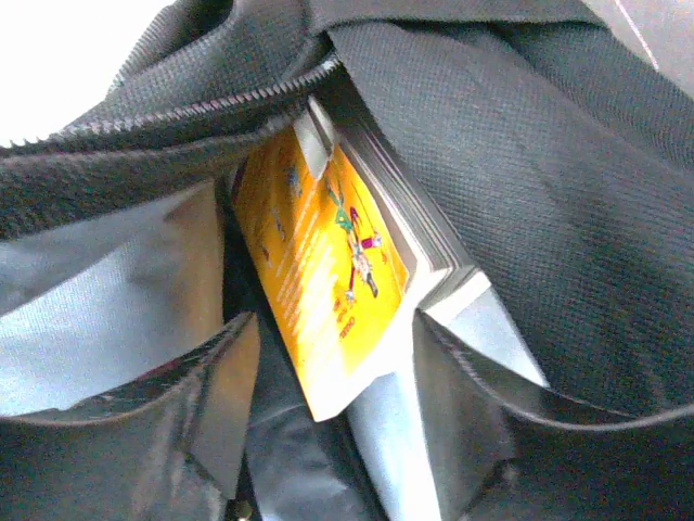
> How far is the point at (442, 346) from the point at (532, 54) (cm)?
roughly 9.6 cm
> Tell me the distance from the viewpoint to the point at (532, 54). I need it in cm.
It's roughly 13.2 cm from the lens.
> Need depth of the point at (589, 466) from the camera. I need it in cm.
It's 5.0 cm away.
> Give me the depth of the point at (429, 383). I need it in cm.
About 12.2 cm.
